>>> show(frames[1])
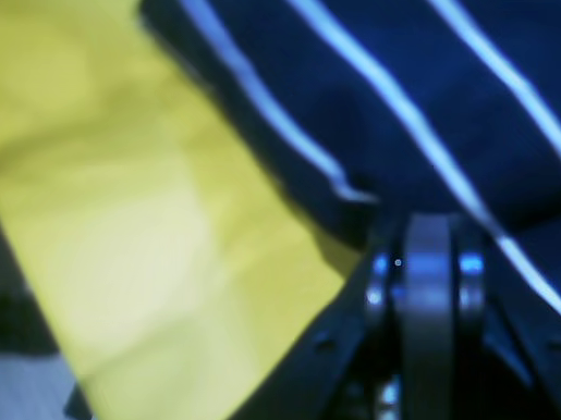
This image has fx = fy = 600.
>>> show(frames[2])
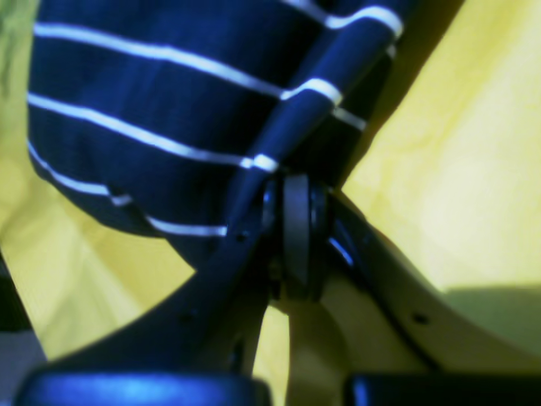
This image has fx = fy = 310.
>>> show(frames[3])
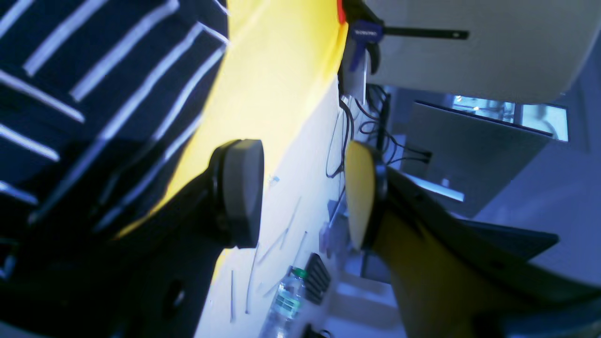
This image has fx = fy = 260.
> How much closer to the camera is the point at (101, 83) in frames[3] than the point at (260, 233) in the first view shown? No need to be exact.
6 centimetres.
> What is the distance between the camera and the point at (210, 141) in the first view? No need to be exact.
~25 centimetres.
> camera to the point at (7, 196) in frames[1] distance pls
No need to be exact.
~27 centimetres.
